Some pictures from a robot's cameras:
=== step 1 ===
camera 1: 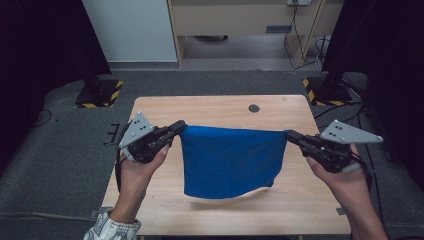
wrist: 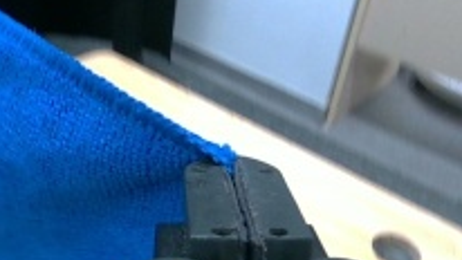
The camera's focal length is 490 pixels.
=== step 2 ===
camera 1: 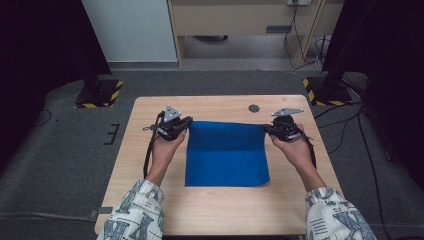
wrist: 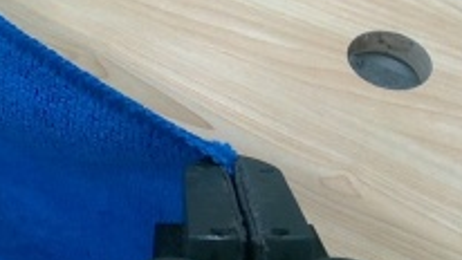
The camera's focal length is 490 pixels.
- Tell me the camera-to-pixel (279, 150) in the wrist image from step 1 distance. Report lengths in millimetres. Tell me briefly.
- Looks like 641 mm.
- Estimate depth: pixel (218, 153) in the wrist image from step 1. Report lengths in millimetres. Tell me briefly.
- 118 mm.
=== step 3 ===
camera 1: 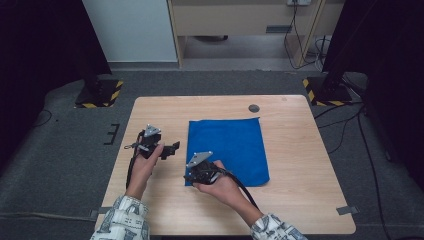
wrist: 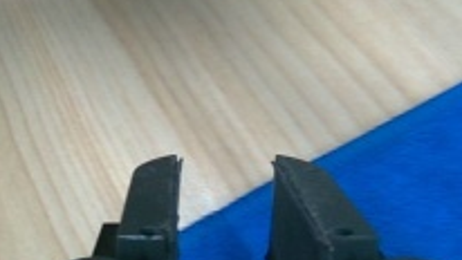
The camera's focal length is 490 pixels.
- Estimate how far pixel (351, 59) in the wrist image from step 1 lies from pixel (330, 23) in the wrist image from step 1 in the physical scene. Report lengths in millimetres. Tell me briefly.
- It comes to 137 mm.
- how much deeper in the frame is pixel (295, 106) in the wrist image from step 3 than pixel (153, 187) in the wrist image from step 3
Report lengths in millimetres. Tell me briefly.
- Around 82 mm deeper.
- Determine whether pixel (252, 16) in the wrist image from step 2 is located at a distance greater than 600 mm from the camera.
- no
